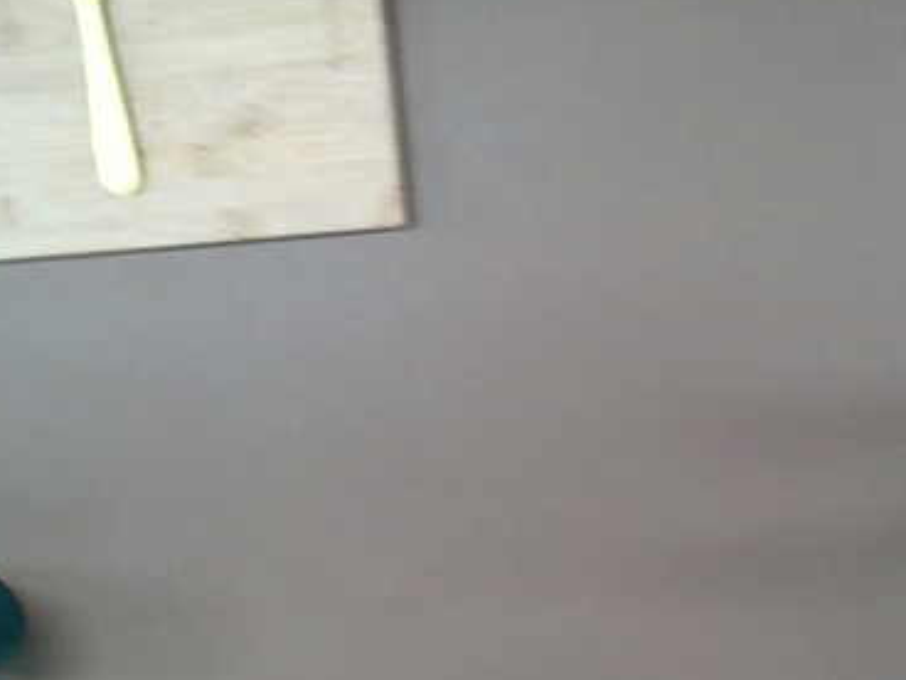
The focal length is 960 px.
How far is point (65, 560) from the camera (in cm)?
61.9
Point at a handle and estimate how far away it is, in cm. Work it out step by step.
Pixel: (114, 149)
Edges: (91, 3), (122, 193)
Apparent size = sqrt((122 - 91)^2 + (193 - 3)^2) = 193 px
Physical size: about 10.2 cm
Depth = focal length * physical size / apparent size = 960 * 10.2 / 193 = 50.7 cm
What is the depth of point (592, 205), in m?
0.550
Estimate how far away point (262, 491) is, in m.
0.600
